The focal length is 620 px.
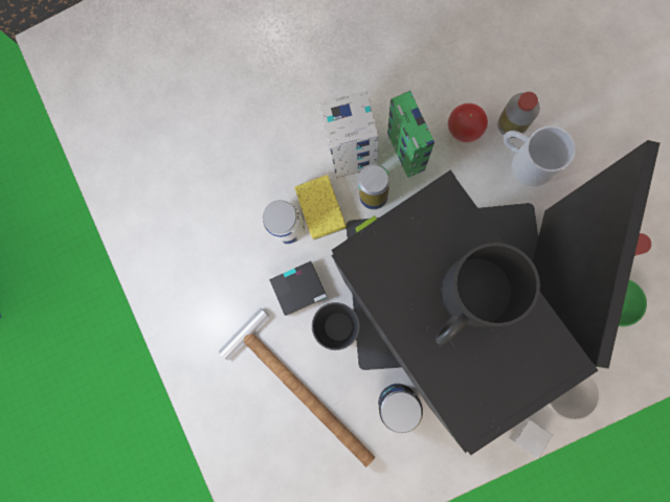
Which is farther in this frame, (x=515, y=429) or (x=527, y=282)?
(x=515, y=429)

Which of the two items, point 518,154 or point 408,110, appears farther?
point 518,154

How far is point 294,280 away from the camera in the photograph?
1.121 metres

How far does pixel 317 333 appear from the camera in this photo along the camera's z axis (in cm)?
105.2

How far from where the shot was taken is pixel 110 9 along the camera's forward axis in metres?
1.242

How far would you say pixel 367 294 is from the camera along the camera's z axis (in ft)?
2.349

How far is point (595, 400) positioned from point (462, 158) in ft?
1.551

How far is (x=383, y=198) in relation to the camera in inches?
42.58

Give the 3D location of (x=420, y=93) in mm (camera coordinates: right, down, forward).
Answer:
(161, -298, 1184)

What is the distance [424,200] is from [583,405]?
53.4 centimetres

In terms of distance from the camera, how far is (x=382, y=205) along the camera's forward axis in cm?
114.2

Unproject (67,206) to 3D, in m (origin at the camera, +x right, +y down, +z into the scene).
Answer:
(-0.944, -0.157, 2.148)

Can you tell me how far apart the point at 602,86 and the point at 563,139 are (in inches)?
7.12

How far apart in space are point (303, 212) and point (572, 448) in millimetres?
1330

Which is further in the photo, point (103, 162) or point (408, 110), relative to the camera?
point (103, 162)

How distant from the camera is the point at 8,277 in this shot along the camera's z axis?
2127 mm

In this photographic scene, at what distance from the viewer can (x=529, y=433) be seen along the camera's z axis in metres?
1.050
